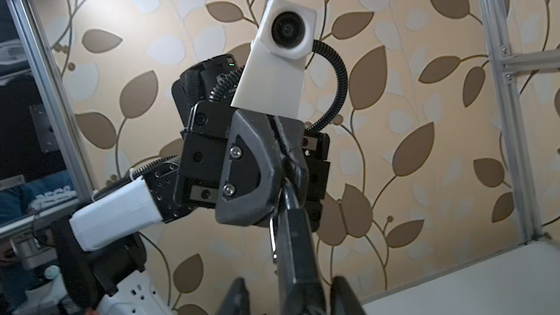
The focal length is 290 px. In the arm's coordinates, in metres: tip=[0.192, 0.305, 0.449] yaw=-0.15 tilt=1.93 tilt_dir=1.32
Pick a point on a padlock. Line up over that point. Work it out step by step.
Padlock: pixel (298, 260)
Spot straight below the gripper: (287, 292)
Error right in the picture ≈ 0.006 m
Error up in the picture ≈ -0.007 m (as if seen from straight overhead; perspective puts the point's pixel above the landing spot)
Picture right, in the arm's axes = (cos(yaw), sin(yaw)) = (cos(-0.15), sin(-0.15)) = (0.989, -0.149)
Picture up, in the arm's axes = (-sin(yaw), cos(yaw)) = (0.149, 0.989)
Move = error right × picture right + error up × picture up = 0.006 × (0.989, -0.149) + (-0.007) × (0.149, 0.989) = (0.005, -0.008) m
Target = tip + move = (0.192, 0.305) + (0.005, -0.008) = (0.197, 0.297) m
Length of the move = √(0.005² + (-0.008)²) = 0.009 m
Already lined up (within 0.02 m)? 0.009 < 0.02, so yes
